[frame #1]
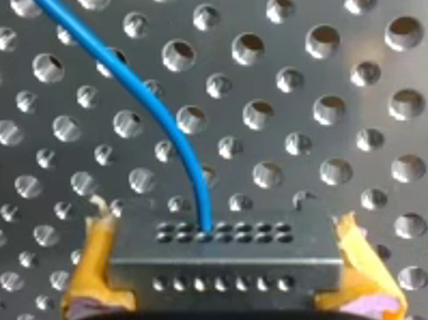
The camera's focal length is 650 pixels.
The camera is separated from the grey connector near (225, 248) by 12.5 cm.
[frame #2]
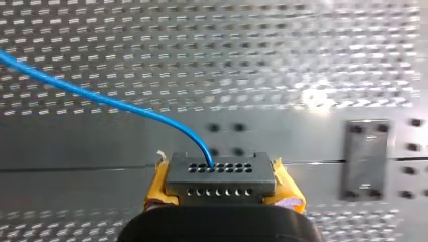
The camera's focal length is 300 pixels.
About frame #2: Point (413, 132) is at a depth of 36.8 cm.
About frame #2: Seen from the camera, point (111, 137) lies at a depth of 36.0 cm.
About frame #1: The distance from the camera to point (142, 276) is 12.2 cm.
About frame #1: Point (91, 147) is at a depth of 20.1 cm.
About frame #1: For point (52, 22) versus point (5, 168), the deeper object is point (5, 168).
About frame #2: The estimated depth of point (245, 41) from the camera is 34.6 cm.
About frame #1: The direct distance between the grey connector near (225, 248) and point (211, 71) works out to 7.0 cm.
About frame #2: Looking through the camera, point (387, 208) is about 38.3 cm away.
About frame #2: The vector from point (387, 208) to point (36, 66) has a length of 45.2 cm.
